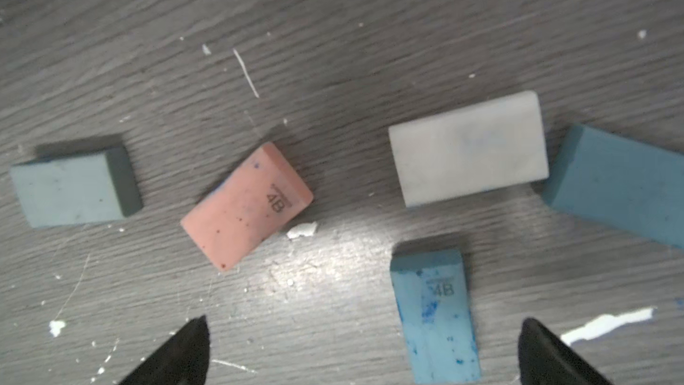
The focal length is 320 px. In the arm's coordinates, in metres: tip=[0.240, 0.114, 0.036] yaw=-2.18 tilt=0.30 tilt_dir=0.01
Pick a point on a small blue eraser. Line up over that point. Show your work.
Small blue eraser: pixel (437, 318)
Where the gripper would land: (385, 279)
Offset right in the picture ≈ 0.020 m
Offset up in the picture ≈ -0.007 m
Picture right, in the arm's axes = (cos(yaw), sin(yaw)) = (cos(-2.18), sin(-2.18)) = (-0.572, -0.820)
Picture up, in the arm's axes = (-sin(yaw), cos(yaw)) = (0.820, -0.572)
Move = offset right × picture right + offset up × picture up = 0.020 × (-0.572, -0.820) + (-0.007) × (0.820, -0.572) = (-0.017, -0.012) m
New position = tip + move = (0.240, 0.114) + (-0.017, -0.012) = (0.223, 0.102) m
Length of the move = √((-0.017)² + (-0.012)²) = 0.021 m
Lined up before moving (within 0.02 m)? 0.021 ≥ 0.02, so no
